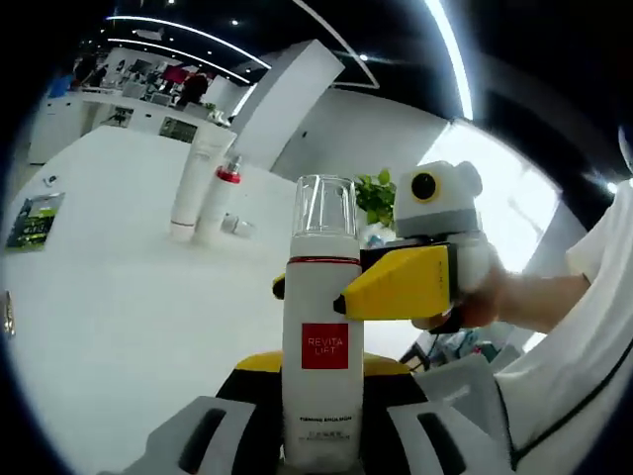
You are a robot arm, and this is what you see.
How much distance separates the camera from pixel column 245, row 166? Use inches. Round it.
39 inches
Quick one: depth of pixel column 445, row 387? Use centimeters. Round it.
21 centimeters
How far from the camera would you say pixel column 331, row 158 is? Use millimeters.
2841 millimeters
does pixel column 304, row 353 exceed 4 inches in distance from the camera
No
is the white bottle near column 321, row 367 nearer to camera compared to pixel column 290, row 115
Yes
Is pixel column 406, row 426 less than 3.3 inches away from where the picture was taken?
Yes
